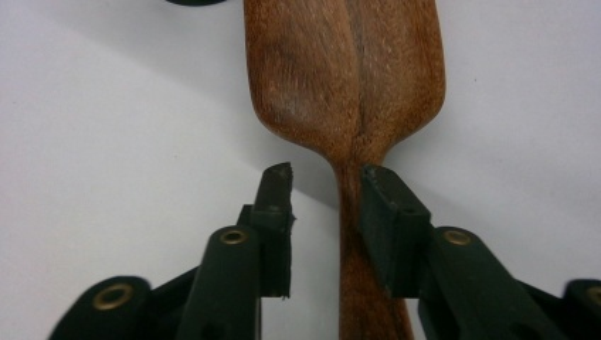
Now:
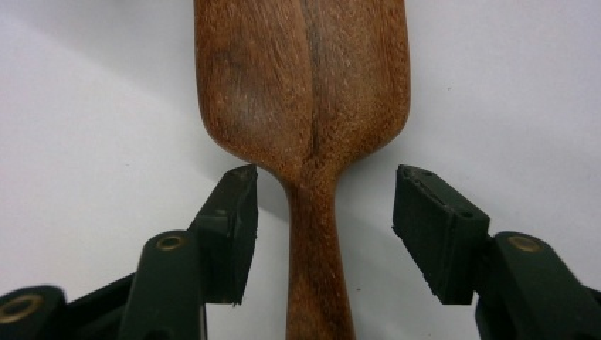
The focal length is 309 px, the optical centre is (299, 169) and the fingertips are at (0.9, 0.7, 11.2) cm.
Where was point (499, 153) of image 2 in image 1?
[530, 136]
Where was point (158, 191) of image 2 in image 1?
[206, 181]
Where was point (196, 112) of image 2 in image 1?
[246, 102]
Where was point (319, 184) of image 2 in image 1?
[367, 161]
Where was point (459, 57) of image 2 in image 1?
[484, 50]
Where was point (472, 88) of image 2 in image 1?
[499, 77]
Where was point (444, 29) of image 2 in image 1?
[468, 25]
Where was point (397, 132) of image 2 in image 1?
[436, 112]
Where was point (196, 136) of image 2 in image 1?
[241, 129]
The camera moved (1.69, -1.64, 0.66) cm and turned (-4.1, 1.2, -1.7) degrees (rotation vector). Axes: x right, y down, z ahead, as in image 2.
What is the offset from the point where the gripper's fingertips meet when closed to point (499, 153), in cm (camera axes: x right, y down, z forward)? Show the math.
Same point in image 1: (530, 136)
Lens distortion: small
With the camera's turn undone = (530, 136) rotated by (4.1, -1.2, 1.7) degrees = (523, 121)
Parallax in y = 121 - 153 = -32 px
Pixels from centre = 121 - 169 = -48 px
Depth = (focal length × move down - pixels from centre × move ahead) / parallax = (309 × (-1.64) - (-48) × 0.66) / (-32) = (-506.76 - (-31.68)) / (-32) = -475.08 / (-32) = 14.8 cm
Right of the camera = (x - centre x) × depth / focal length = (499 - 299) × 14.8 / 309 = 9.6 cm
Down from the camera = (y - centre y) × depth / focal length = (153 - 169) × 14.8 / 309 = -0.8 cm
From the fingertips = (right, down, depth) - fingertips = (9.6, -0.8, 14.8) - (0.9, 0.7, 11.2) = (8.7, -1.5, 3.6) cm
Between the fingers? no
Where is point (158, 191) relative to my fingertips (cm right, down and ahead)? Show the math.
Same point in image 1: (206, 181)
Lens distortion: small
With the camera's turn undone = (206, 181) rotated by (4.1, -1.2, 1.7) degrees = (199, 156)
Parallax in x = 199 - 158 = 41 px
Pixels from centre = 199 - 299 = -100 px
Depth = (focal length × move right - pixels from centre × move ahead) / parallax = (309 × 1.69 - (-100) × 0.66) / 41 = (522.21 - (-66)) / 41 = 588.21 / 41 = 14.3 cm
Right of the camera = (x - centre x) × depth / focal length = (158 - 299) × 14.3 / 309 = -6.5 cm
Down from the camera = (y - centre y) × depth / focal length = (191 - 169) × 14.3 / 309 = 1.0 cm
From the fingertips = (right, down, depth) - fingertips = (-6.5, 1.0, 14.3) - (0.9, 0.7, 11.2) = (-7.4, 0.3, 3.1) cm
Between the fingers? no
